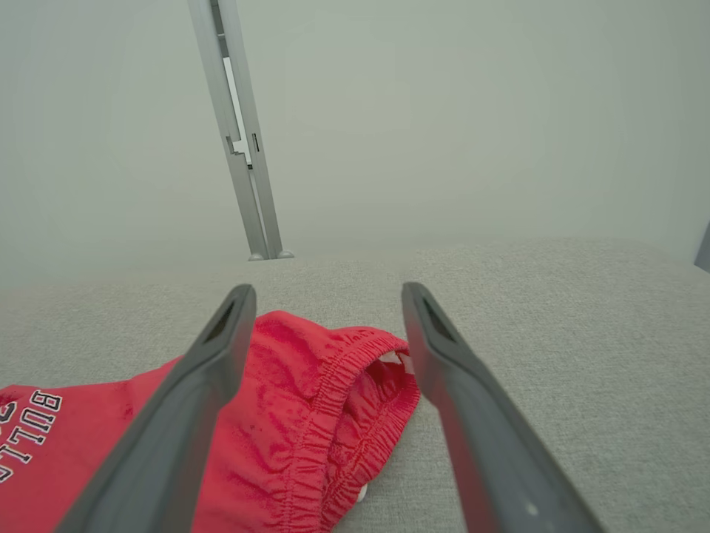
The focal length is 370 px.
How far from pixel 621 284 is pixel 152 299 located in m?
0.502

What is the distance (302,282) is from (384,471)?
23.9cm

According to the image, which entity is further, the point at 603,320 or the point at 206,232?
the point at 206,232

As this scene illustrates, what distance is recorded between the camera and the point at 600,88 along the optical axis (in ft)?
2.292

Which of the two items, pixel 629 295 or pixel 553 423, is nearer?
pixel 553 423

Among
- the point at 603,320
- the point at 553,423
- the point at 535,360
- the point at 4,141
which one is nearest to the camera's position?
the point at 553,423

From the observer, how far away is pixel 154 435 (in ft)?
0.193

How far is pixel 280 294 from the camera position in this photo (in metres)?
0.399

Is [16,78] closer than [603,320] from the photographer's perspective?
No

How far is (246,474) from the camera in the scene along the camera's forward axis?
173 millimetres

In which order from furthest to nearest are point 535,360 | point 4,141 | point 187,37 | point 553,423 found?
1. point 4,141
2. point 187,37
3. point 535,360
4. point 553,423

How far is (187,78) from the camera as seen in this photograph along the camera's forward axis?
2.166 ft

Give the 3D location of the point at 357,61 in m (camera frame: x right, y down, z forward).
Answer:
(0.005, -0.372, 0.660)

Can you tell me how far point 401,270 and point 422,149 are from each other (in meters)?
0.391

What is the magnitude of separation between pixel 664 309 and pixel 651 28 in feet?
1.975

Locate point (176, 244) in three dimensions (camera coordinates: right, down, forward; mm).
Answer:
(-418, -51, 814)

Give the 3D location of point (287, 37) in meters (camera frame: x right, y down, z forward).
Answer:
(-0.121, -0.411, 0.638)

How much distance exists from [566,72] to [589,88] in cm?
5.3

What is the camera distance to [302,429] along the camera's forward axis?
193mm

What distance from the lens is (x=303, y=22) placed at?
629mm

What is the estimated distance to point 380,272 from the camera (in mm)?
433

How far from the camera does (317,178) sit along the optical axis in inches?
29.78

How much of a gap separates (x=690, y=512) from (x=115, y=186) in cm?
94.0
